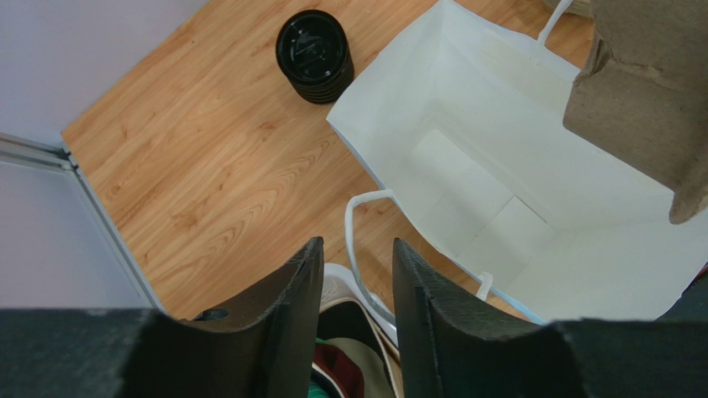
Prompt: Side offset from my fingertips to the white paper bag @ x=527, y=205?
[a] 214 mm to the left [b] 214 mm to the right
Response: [b] 214 mm to the right

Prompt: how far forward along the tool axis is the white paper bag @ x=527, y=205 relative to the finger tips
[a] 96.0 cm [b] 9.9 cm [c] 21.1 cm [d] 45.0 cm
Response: [c] 21.1 cm

